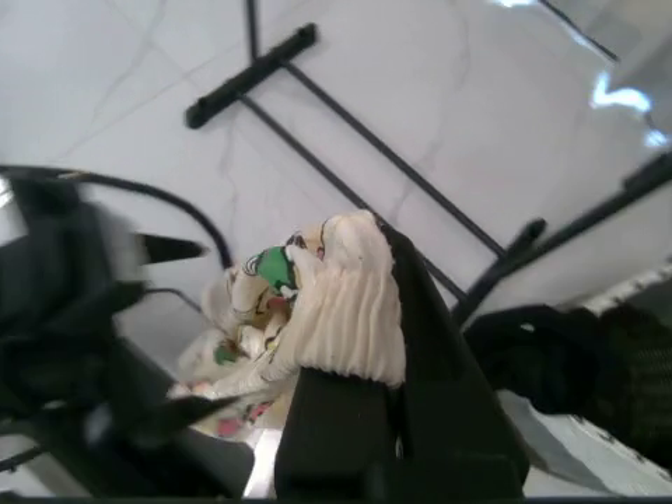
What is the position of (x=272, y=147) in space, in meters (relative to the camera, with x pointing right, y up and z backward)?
(-0.143, 0.235, -1.022)

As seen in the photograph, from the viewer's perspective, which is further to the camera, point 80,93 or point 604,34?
point 604,34

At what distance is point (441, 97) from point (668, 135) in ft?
2.046

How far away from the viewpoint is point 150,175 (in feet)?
3.152

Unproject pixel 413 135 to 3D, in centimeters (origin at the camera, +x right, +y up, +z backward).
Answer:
(18.6, 28.0, -108.5)

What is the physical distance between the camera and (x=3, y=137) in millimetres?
940

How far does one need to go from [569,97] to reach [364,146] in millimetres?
583

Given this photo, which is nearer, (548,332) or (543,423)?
(548,332)

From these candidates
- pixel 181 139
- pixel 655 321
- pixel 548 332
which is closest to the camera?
pixel 548 332

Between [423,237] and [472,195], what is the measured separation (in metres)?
0.167

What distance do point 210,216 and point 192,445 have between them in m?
0.496

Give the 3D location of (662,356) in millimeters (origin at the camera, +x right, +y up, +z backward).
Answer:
(624, -199, -855)

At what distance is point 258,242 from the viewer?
37.27 inches

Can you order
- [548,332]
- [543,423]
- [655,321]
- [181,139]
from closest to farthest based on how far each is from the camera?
[548,332], [543,423], [655,321], [181,139]

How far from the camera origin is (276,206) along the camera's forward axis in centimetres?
97.8

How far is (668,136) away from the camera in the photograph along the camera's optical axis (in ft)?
3.889

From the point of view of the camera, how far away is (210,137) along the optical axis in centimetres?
100.9

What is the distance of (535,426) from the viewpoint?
653mm

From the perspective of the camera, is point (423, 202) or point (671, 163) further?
point (423, 202)

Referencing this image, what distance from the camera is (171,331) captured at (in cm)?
62.1

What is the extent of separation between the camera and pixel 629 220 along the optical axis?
1.089 metres

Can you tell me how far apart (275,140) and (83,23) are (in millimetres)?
548

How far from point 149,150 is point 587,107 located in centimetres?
109.7
